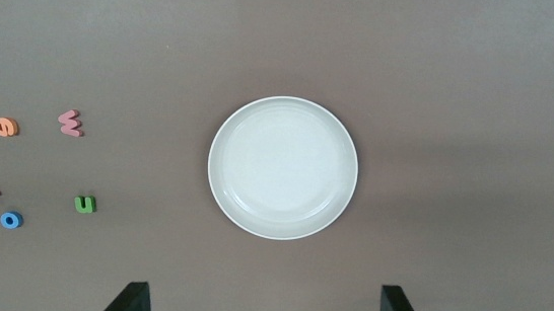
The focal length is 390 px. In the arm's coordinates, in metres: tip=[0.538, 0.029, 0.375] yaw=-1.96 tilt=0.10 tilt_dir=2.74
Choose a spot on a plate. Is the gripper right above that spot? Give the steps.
Plate: pixel (282, 155)
Where the gripper would land: (284, 137)
Error right in the image ≈ -0.003 m
Error up in the image ≈ -0.025 m
Image right, in the arm's axes = (cos(yaw), sin(yaw)) = (cos(-1.96), sin(-1.96)) = (-0.379, -0.925)
Image up, in the arm's axes = (-sin(yaw), cos(yaw)) = (0.925, -0.379)
Move = error right × image right + error up × image up = -0.003 × (-0.379, -0.925) + (-0.025) × (0.925, -0.379) = (-0.022, 0.012) m
Target = tip + move = (0.538, 0.029) + (-0.022, 0.012) = (0.516, 0.041) m
Length of the move = √((-0.022)² + 0.012²) = 0.025 m
Lined up (within 0.02 m)? 0.025 ≥ 0.02, so no
